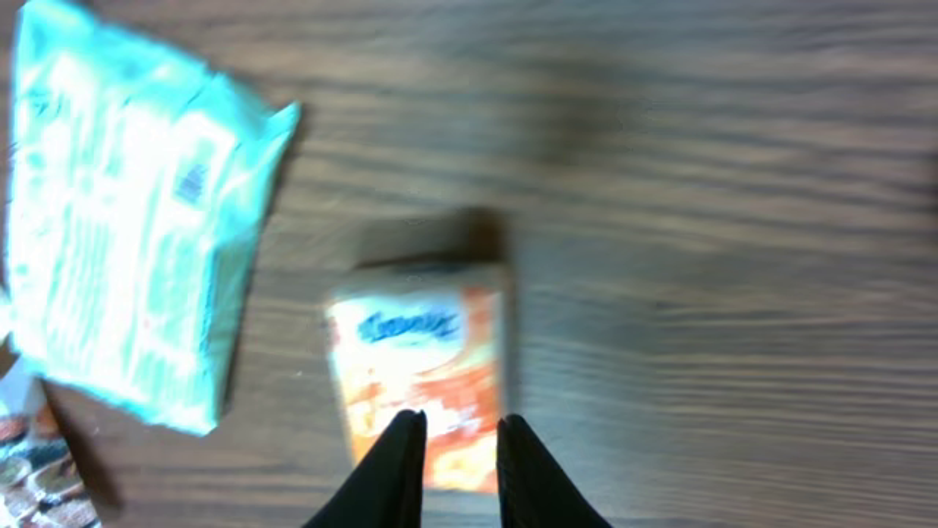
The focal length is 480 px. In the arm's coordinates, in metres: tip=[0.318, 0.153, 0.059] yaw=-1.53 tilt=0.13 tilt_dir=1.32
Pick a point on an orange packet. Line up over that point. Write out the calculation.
Orange packet: at (412, 316)
Where the gripper would land: (484, 330)
Gap right in the image ≈ -0.020 m
Gap up in the image ≈ 0.005 m
Image right, in the arm's axes = (cos(yaw), sin(yaw)) = (cos(-1.53), sin(-1.53)) = (0.041, -0.999)
Image up, in the arm's axes = (-sin(yaw), cos(yaw)) = (0.999, 0.041)
Move = gap right * image right + gap up * image up = -0.020 * (0.041, -0.999) + 0.005 * (0.999, 0.041) = (0.004, 0.020) m
Goal = tip + move = (0.318, 0.153) + (0.004, 0.020) = (0.322, 0.173) m
Length of the move = sqrt(0.004^2 + 0.020^2) = 0.02040 m
Lined up before the move (within 0.02 m)? 0.02040 >= 0.02, so no
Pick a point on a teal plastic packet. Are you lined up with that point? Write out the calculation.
Teal plastic packet: at (151, 141)
Where the gripper would land: (484, 330)
Gap right in the image ≈ -0.096 m
Gap up in the image ≈ 0.049 m
Image right, in the arm's axes = (cos(yaw), sin(yaw)) = (cos(-1.53), sin(-1.53)) = (0.041, -0.999)
Image up, in the arm's axes = (-sin(yaw), cos(yaw)) = (0.999, 0.041)
Move = gap right * image right + gap up * image up = -0.096 * (0.041, -0.999) + 0.049 * (0.999, 0.041) = (0.045, 0.098) m
Goal = tip + move = (0.318, 0.153) + (0.045, 0.098) = (0.363, 0.251) m
Length of the move = sqrt(0.045^2 + 0.098^2) = 0.108 m
Lined up (within 0.02 m)? 0.108 >= 0.02, so no
